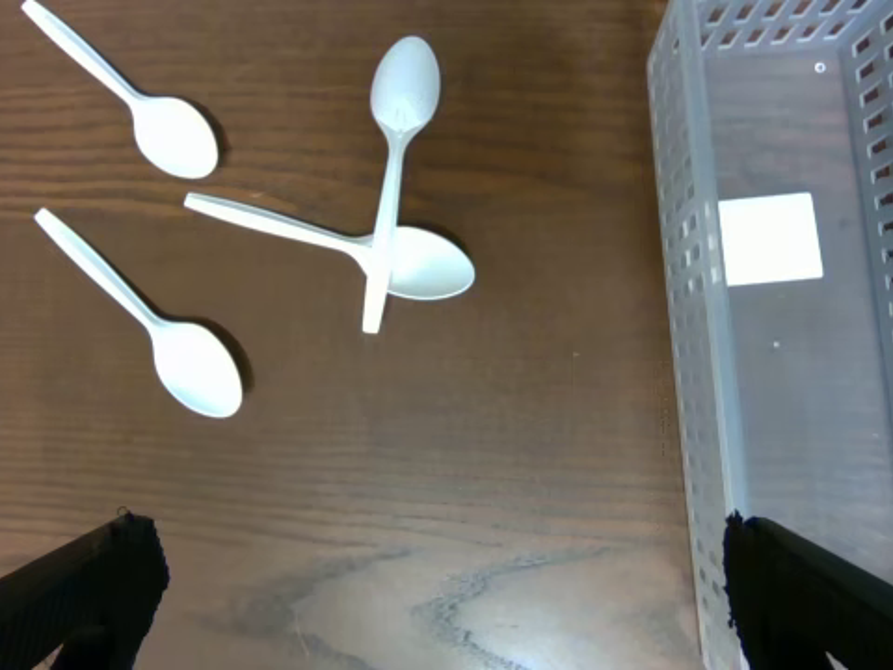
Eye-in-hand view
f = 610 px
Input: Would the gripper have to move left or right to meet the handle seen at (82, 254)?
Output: left
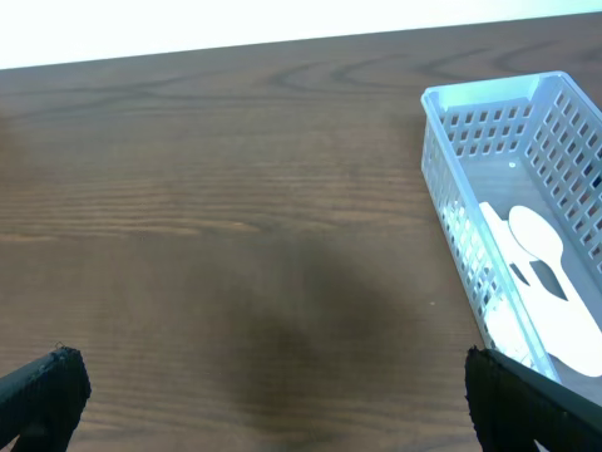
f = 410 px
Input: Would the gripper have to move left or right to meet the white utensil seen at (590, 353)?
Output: right
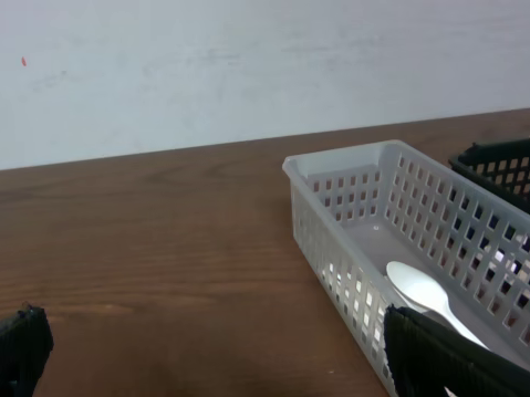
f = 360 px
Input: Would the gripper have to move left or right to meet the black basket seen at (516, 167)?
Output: right
